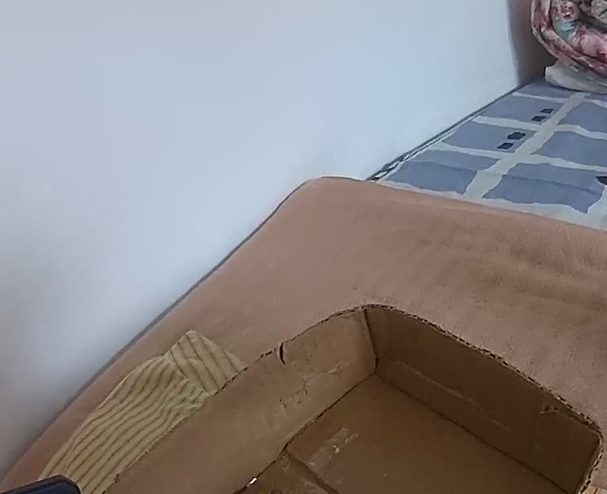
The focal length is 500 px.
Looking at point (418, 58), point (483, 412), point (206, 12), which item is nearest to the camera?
point (483, 412)

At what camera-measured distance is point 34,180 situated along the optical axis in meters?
0.361

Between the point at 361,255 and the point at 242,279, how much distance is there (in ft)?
0.373

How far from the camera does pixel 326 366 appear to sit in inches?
11.54

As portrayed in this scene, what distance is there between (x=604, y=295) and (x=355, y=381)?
0.694 ft

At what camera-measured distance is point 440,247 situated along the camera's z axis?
0.441 meters

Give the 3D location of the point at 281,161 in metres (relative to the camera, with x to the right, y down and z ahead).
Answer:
(-0.026, -0.097, 0.559)

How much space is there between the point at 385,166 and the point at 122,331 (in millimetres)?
423

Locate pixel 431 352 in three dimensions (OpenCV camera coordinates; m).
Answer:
(0.070, 0.058, 0.264)

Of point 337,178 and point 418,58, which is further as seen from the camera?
point 418,58

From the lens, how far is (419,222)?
0.481 meters

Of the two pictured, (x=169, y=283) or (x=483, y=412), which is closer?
(x=483, y=412)

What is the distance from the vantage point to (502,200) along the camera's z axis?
1.714ft

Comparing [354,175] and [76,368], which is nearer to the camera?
[76,368]

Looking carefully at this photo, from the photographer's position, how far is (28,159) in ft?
1.162

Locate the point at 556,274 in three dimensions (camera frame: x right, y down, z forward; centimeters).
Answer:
(20.6, 1.6, 37.4)

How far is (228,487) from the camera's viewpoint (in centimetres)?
26.2

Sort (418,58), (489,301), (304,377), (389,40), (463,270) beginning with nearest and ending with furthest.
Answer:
(304,377), (489,301), (463,270), (389,40), (418,58)

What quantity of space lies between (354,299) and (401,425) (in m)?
0.145

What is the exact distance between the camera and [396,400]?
0.292 m

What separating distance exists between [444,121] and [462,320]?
526mm

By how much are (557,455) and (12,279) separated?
404mm

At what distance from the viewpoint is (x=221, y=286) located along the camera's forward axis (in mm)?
470
